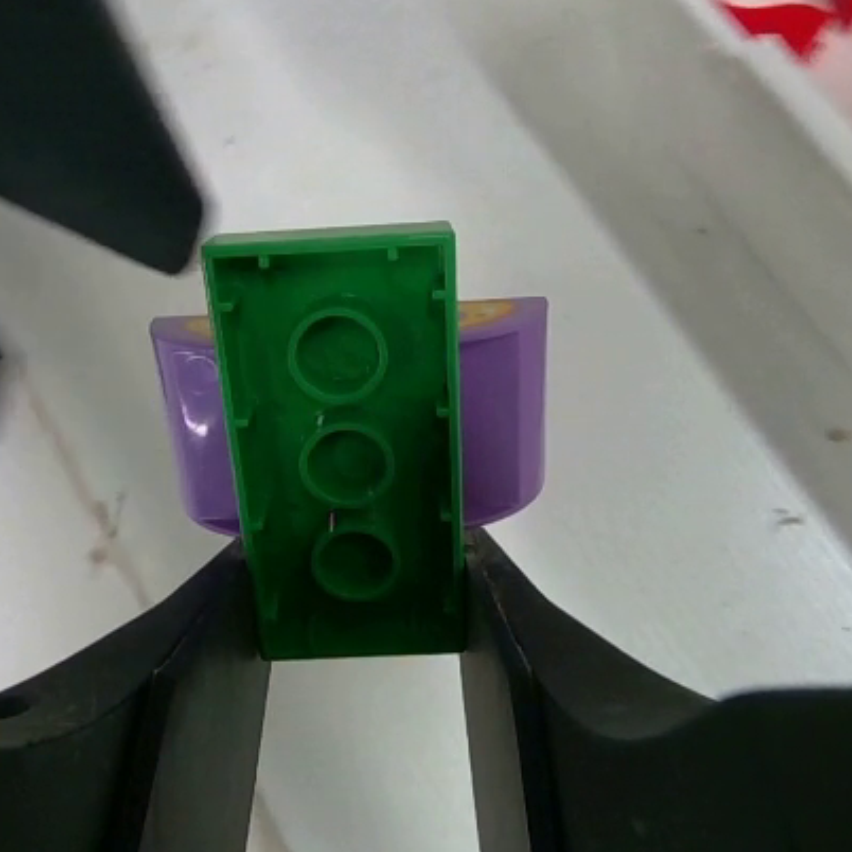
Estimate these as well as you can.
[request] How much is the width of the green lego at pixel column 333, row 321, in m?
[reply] 0.031 meters
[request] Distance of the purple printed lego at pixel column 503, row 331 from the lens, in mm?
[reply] 125 millimeters
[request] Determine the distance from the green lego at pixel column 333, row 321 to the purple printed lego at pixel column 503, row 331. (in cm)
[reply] 2.8 centimeters
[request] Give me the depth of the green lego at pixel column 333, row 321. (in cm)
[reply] 11.2 centimeters
